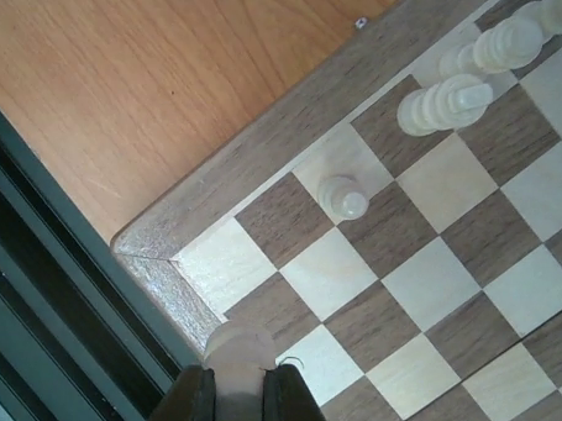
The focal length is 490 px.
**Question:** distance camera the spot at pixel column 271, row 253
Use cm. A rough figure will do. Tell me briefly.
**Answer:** Estimated at 21 centimetres.

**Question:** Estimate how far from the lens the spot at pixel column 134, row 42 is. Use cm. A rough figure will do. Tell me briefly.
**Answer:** I'd say 22 centimetres.

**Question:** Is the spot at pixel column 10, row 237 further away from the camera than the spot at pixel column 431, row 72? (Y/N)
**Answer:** Y

